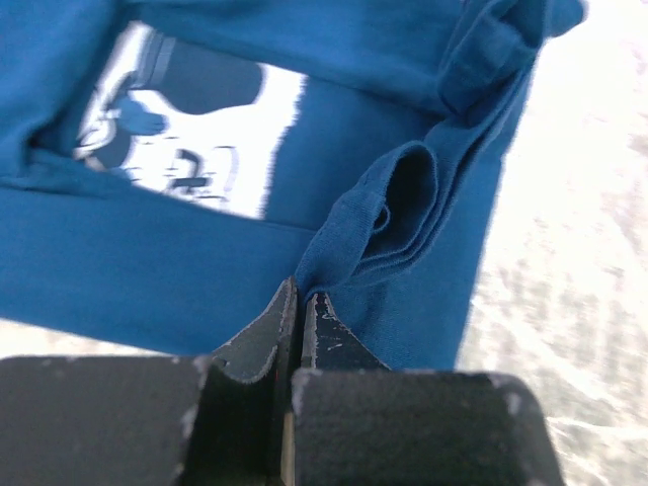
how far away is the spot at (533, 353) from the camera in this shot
From where the picture was taken, the spot at (533, 353) is about 9 inches away.
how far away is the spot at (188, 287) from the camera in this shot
The depth of the spot at (188, 287) is 8 inches.
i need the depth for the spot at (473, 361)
The spot at (473, 361) lies at roughly 9 inches from the camera.
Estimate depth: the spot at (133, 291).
The spot at (133, 291) lies at roughly 8 inches from the camera.
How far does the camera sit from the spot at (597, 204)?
The camera depth at the spot at (597, 204) is 9 inches.
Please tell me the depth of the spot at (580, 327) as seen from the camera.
Along the camera's viewing axis, the spot at (580, 327) is 9 inches out.
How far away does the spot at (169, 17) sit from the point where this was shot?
The depth of the spot at (169, 17) is 9 inches.
